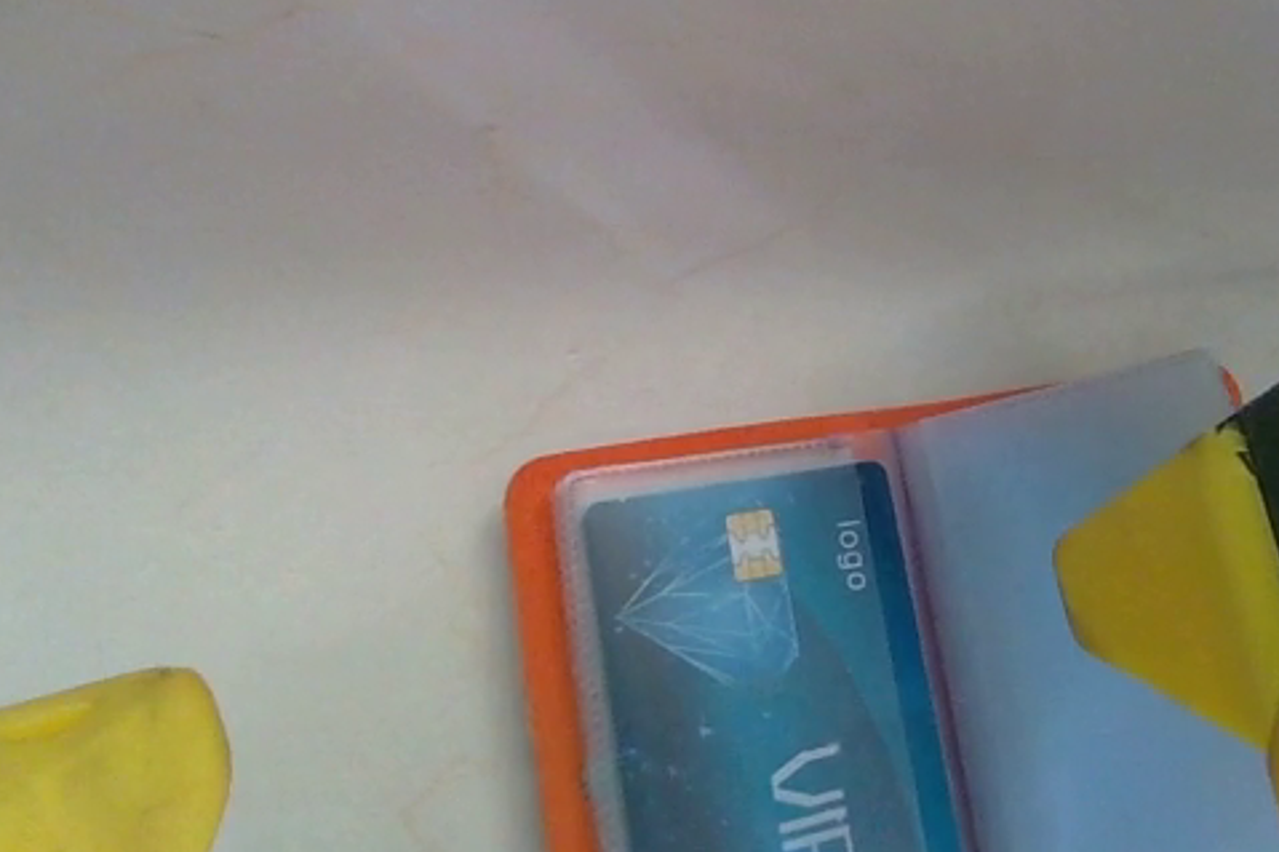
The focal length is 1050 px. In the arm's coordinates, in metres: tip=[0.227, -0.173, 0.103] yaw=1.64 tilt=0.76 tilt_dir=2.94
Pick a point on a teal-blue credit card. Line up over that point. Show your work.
Teal-blue credit card: at (778, 741)
Going straight down, the gripper lands at: (623, 681)
Error right in the image ≈ 0.025 m
Error up in the image ≈ -0.010 m
Image right, in the arm's axes = (cos(yaw), sin(yaw)) = (cos(1.64), sin(1.64)) = (-0.069, 0.998)
Image up, in the arm's axes = (-sin(yaw), cos(yaw)) = (-0.998, -0.069)
Move = error right × image right + error up × image up = 0.025 × (-0.069, 0.998) + (-0.010) × (-0.998, -0.069) = (0.008, 0.026) m
Target = tip + move = (0.227, -0.173) + (0.008, 0.026) = (0.235, -0.147) m
Length of the move = √(0.008² + 0.026²) = 0.027 m
Lined up before moving (within 0.02 m)? 0.027 ≥ 0.02, so no
